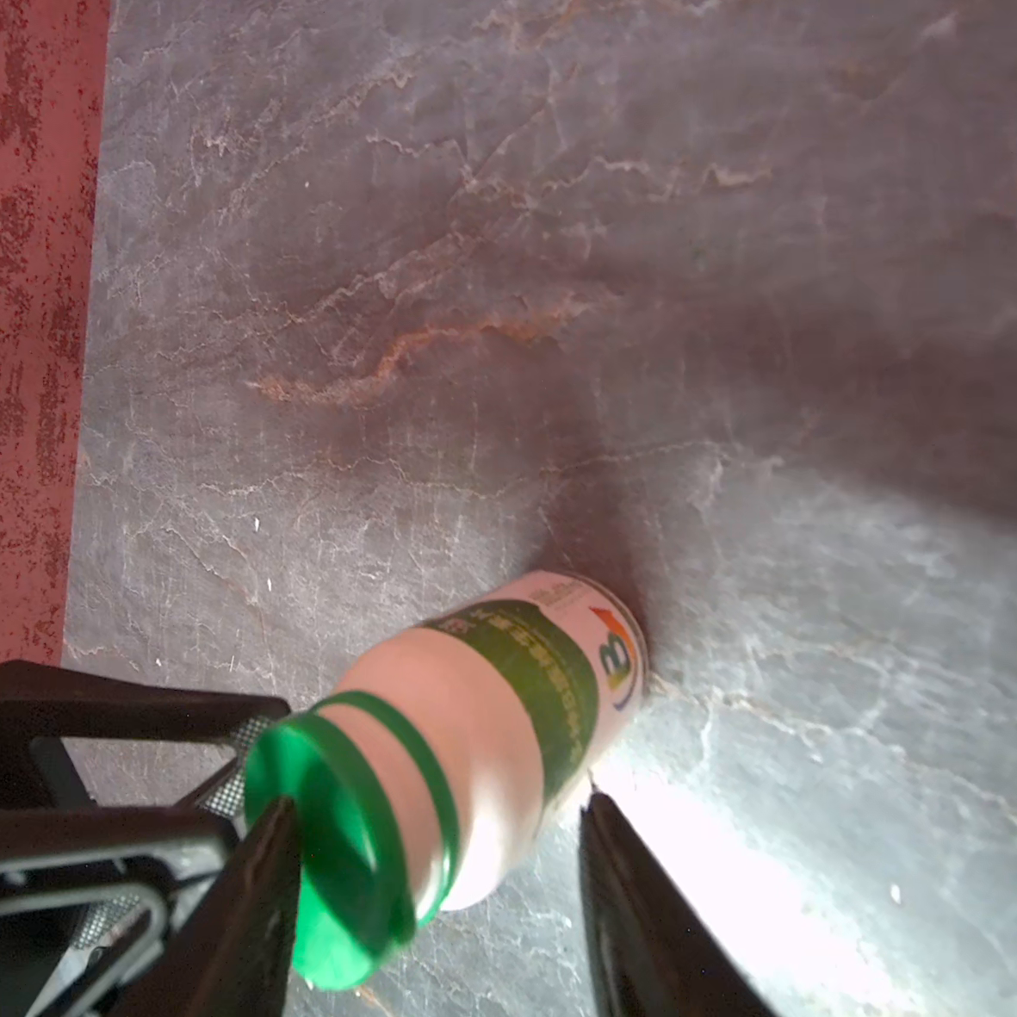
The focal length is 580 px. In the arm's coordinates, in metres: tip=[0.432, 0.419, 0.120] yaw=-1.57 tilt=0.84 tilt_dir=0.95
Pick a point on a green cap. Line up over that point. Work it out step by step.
Green cap: pixel (331, 851)
Going straight down, the gripper lands at: (427, 834)
Gap right in the picture ≈ -0.007 m
Gap up in the picture ≈ 0.000 m
Picture right, in the arm's axes = (cos(yaw), sin(yaw)) = (cos(-1.57), sin(-1.57)) = (0.001, -1.000)
Picture up, in the arm's axes = (-sin(yaw), cos(yaw)) = (1.000, 0.001)
Move = gap right * picture right + gap up * picture up = -0.007 * (0.001, -1.000) + 0.000 * (1.000, 0.001) = (0.000, 0.007) m
New position = tip + move = (0.432, 0.419) + (0.000, 0.007) = (0.432, 0.426) m
Length of the move = sqrt(0.000^2 + 0.007^2) = 0.007 m
Already lined up (within 0.02 m)? 0.007 < 0.02, so yes
